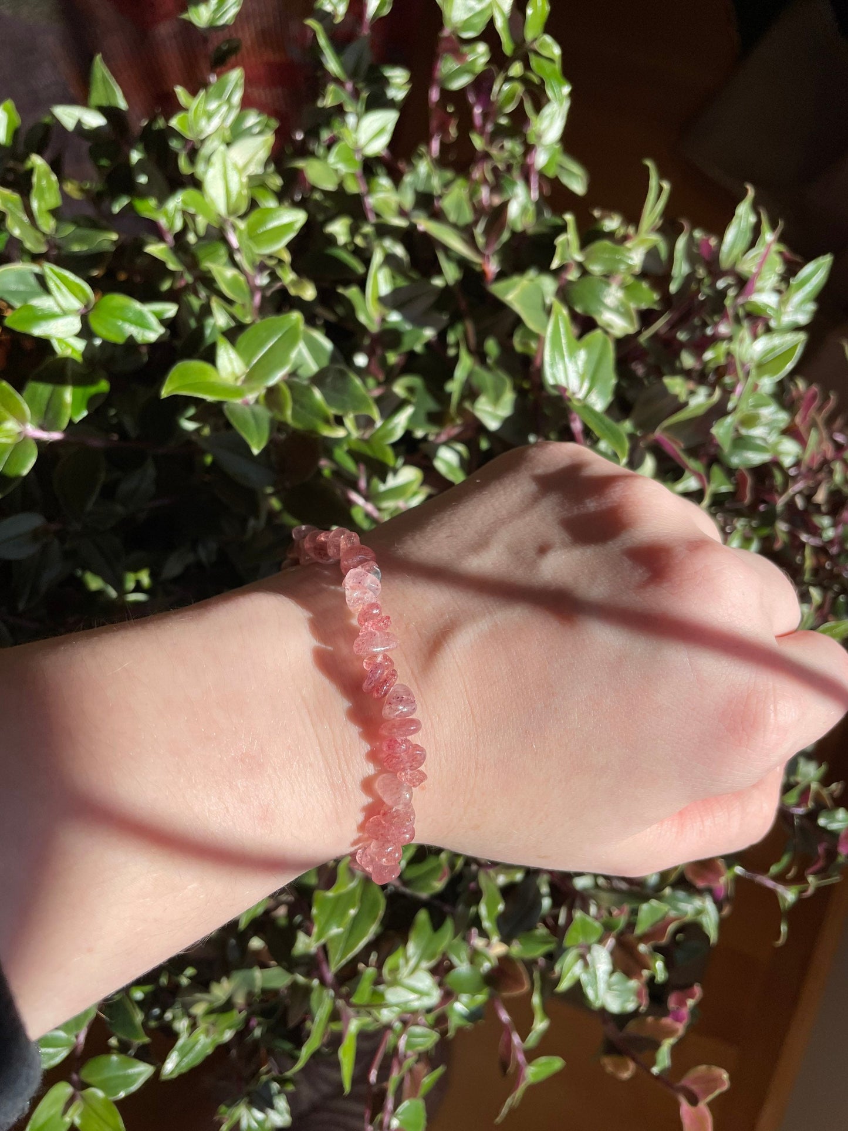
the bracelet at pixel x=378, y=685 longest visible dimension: 7 centimeters
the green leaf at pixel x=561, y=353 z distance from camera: 24 centimeters
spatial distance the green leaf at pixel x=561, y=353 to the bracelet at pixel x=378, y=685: 9 centimeters
